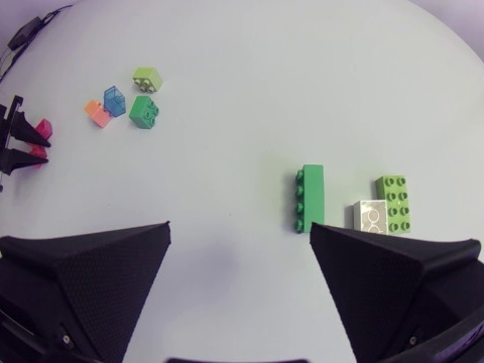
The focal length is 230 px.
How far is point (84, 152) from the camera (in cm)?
27.7
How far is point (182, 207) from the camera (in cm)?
23.8
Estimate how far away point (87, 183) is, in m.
0.260
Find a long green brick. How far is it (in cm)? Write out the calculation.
Pixel: (310, 198)
Edges: (309, 164), (309, 231)
Apparent span = 231 − 164 = 67 px
Real span ≈ 6.0 cm
Distance = focal length × real span ÷ apparent span = 230 × 6.0 ÷ 67 = 20.6 cm
